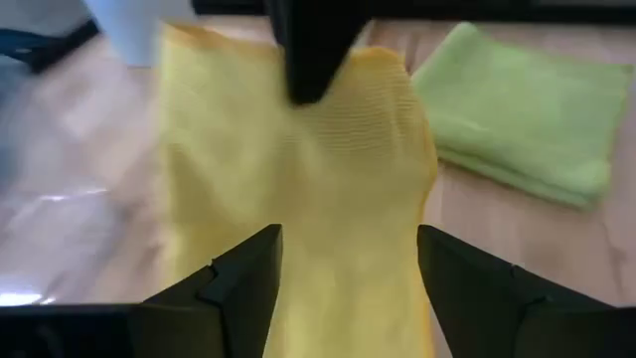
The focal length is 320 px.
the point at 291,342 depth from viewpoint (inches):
6.3
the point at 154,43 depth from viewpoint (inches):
13.3
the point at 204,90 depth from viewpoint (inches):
5.0
